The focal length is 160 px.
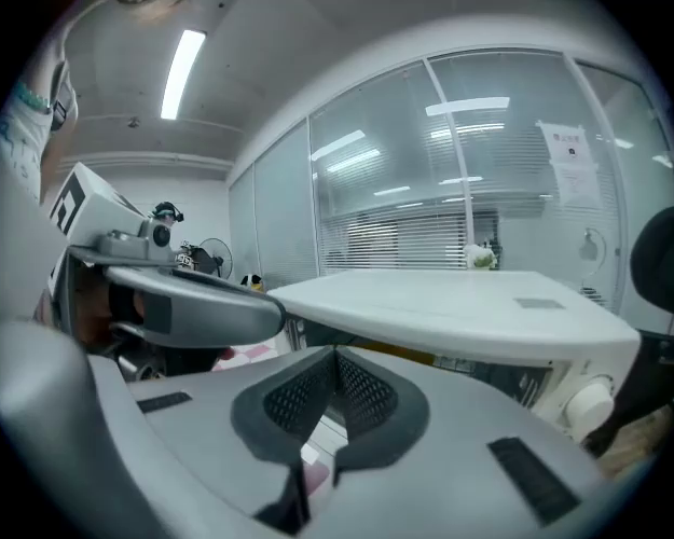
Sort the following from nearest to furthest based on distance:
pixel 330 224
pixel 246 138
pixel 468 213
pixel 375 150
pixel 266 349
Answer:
1. pixel 266 349
2. pixel 468 213
3. pixel 375 150
4. pixel 330 224
5. pixel 246 138

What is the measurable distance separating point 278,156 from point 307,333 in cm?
190.2

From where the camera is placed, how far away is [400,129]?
777 mm

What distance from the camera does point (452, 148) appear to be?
0.637 m

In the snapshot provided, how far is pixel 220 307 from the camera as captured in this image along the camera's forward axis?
0.066m

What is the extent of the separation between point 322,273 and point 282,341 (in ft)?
3.586

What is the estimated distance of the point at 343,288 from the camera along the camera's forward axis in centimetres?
23.8

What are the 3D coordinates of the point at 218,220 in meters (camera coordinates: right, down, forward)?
(-2.109, -0.870, 2.458)

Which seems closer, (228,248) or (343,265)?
(343,265)

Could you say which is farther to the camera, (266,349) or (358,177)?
(358,177)

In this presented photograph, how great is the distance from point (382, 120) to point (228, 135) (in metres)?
2.917

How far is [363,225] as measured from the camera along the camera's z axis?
1.054m

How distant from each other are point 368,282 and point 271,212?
68.94 inches

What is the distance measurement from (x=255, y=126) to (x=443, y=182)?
102.49 inches

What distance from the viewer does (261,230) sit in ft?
6.100

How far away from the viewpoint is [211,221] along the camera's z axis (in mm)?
2381

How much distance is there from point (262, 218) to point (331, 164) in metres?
1.109

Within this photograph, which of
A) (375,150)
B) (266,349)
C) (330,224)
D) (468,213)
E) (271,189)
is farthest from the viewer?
(271,189)

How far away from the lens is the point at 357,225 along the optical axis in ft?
3.556

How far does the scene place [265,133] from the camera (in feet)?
5.275

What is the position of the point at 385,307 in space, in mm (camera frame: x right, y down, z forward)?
(46, 36, 147)

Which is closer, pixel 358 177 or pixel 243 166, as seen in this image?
pixel 358 177

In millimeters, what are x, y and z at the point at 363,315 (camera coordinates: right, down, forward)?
(24, 41, 141)
